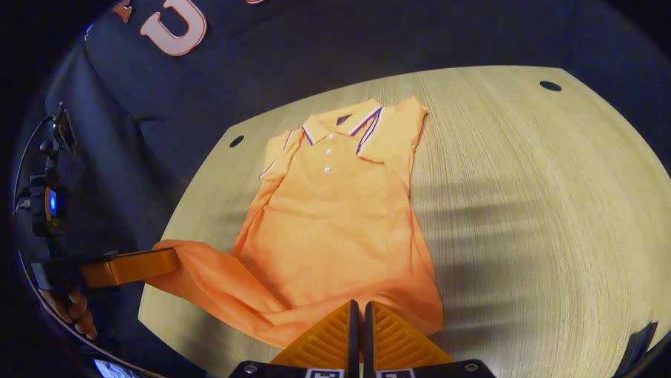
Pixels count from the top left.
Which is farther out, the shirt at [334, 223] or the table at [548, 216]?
The shirt
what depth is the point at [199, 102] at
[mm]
Approx. 631 millimetres
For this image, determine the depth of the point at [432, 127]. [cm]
Approx. 34.4 centimetres
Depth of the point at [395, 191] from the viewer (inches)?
Approx. 11.0 inches
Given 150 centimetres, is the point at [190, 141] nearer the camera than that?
Yes
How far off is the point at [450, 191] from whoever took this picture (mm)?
Approx. 253 millimetres
